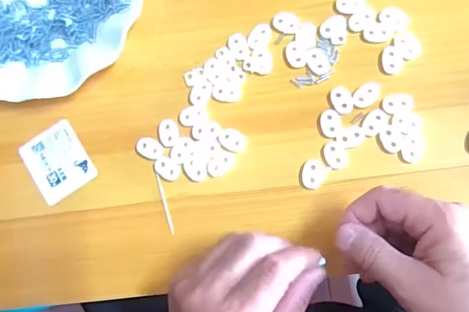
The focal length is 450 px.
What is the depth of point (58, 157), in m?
0.383
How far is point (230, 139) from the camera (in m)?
0.369
